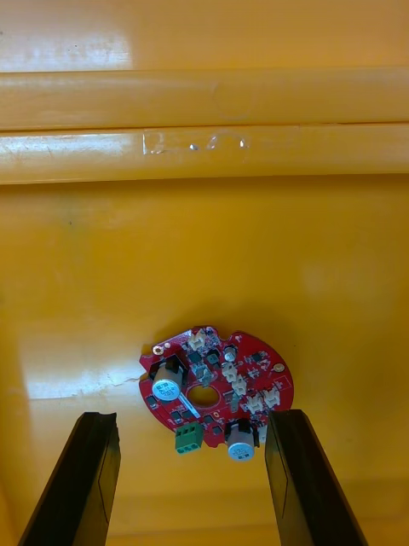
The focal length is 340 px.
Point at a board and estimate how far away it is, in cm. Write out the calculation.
Location: (218, 392)
Endpoints: (139, 384), (292, 402)
Size in pixels = sqrt((292 - 139)**2 + (402 - 384)**2) = 154 px
Physical size ~ 9.2 cm
Depth = focal length * physical size / size in pixels = 340 * 9.2 / 154 = 20.3 cm
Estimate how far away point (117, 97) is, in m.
0.096
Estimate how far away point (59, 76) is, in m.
0.095
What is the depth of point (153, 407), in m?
0.209
